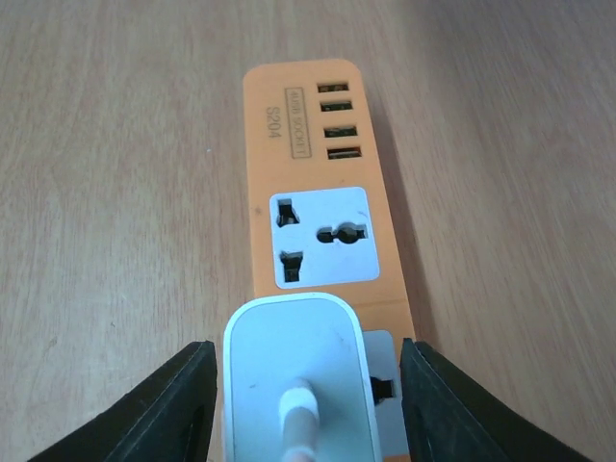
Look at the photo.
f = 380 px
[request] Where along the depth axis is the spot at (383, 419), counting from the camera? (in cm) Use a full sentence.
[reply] From the viewpoint of this photo, the spot at (383, 419) is 10.5cm away.
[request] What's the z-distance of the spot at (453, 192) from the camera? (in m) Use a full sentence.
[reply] The spot at (453, 192) is at a depth of 0.168m.
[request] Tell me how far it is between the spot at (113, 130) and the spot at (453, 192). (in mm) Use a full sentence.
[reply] The spot at (453, 192) lies at a distance from the spot at (113, 130) of about 160mm.
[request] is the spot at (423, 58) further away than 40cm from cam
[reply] nope
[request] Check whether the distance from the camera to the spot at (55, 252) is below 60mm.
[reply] nope
